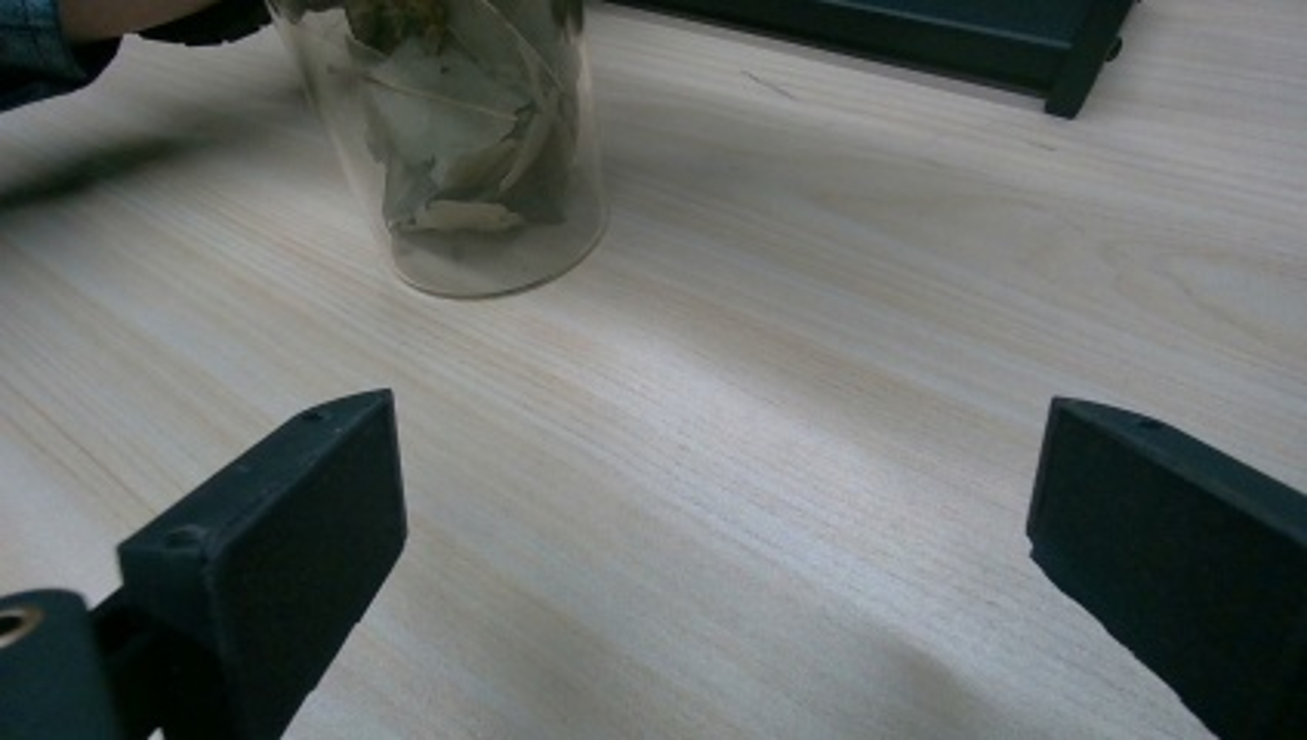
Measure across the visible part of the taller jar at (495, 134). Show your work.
Actual span ≈ 6.0 cm
Edges: (340, 153), (594, 122)
Apparent span = √((594 − 340)² + (153 − 122)²) = 256 px
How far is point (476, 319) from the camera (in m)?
0.17
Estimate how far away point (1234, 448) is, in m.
0.13
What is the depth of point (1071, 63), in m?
0.20
